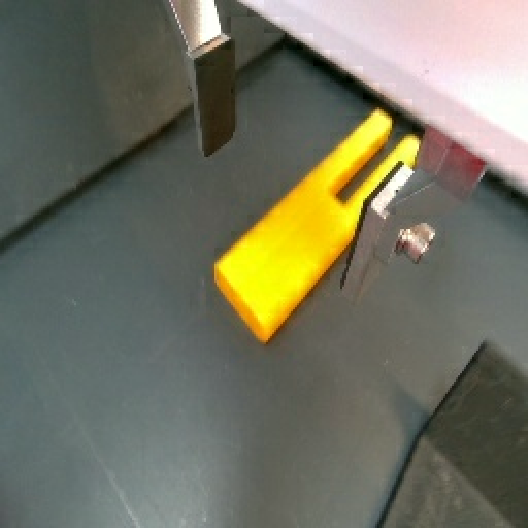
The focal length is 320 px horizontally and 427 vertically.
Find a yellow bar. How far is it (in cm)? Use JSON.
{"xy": [275, 265], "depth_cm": 16.8}
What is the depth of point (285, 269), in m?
0.17
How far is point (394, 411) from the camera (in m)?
0.15
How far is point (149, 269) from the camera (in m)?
0.18
